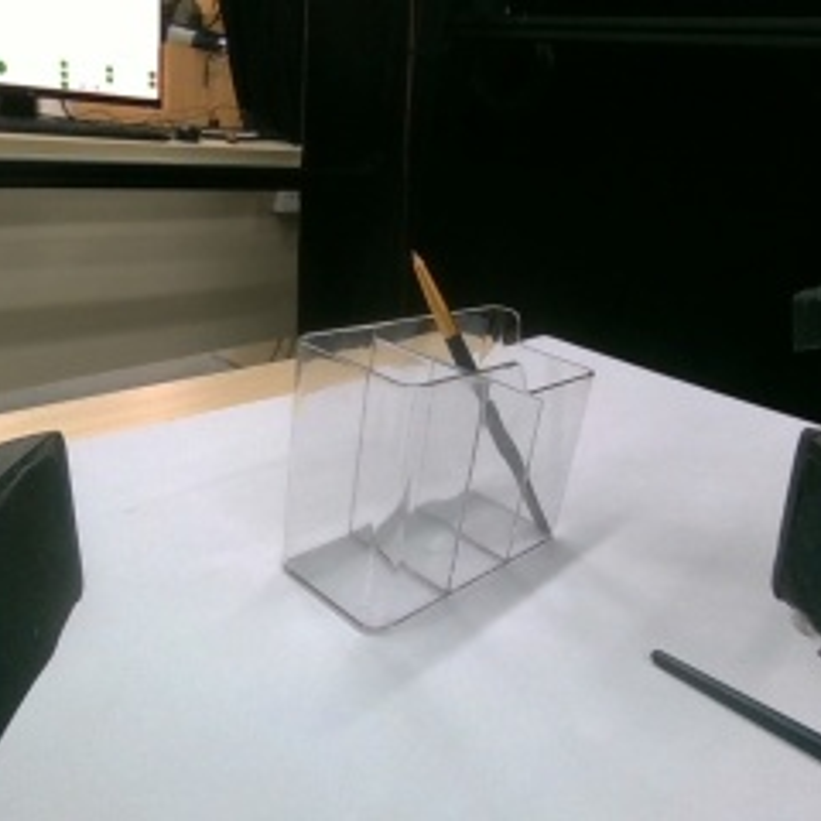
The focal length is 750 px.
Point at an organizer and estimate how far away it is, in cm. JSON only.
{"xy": [381, 480], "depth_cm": 25.9}
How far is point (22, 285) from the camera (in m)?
1.488
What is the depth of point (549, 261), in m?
1.406
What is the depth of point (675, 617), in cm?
31.0
